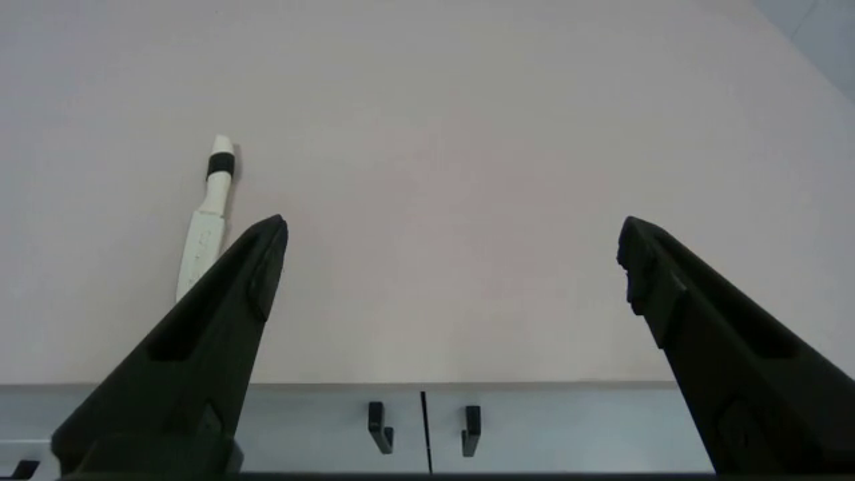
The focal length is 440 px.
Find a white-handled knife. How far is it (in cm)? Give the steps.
Pixel: (203, 245)
Opposite edges: (192, 216), (225, 224)
Span in the image = sqrt((225 - 192)**2 + (224 - 216)**2) = 34 px
Physical span ~ 2.8 cm
Distance from the camera = focal length * physical span / span in the image = 440 * 2.8 / 34 = 36.2 cm
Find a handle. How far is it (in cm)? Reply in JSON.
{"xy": [381, 433], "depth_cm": 34.9}
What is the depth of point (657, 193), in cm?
35.6
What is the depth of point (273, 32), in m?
0.520
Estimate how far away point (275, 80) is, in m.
0.463
